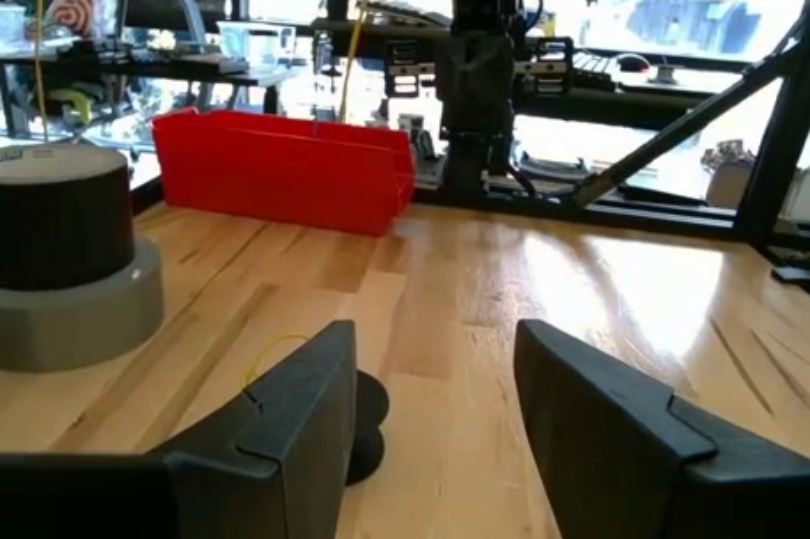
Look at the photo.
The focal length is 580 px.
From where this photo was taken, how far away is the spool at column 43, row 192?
Approximately 0.36 m.
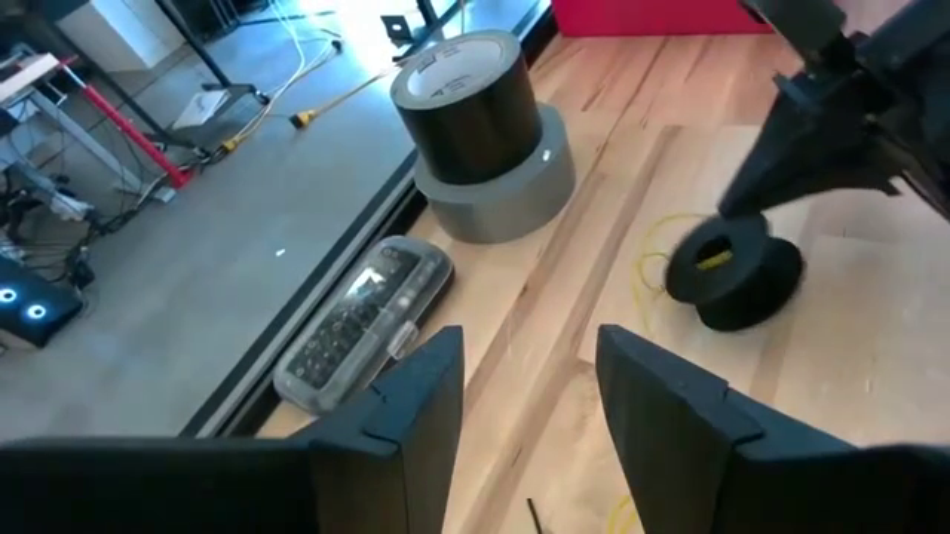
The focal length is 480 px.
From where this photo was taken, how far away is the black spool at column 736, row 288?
Approximately 0.27 m.
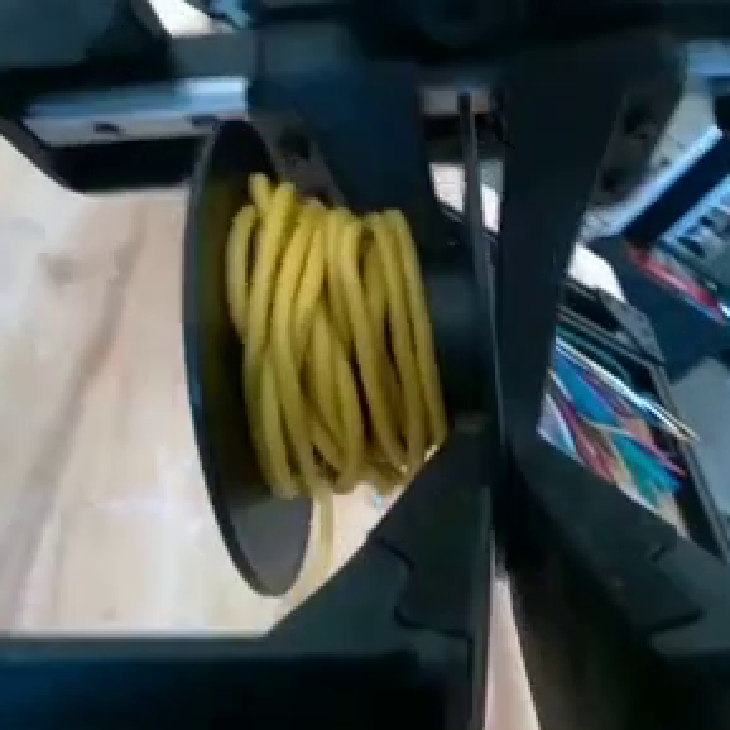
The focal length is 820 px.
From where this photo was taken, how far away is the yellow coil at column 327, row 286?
Approximately 0.13 m.
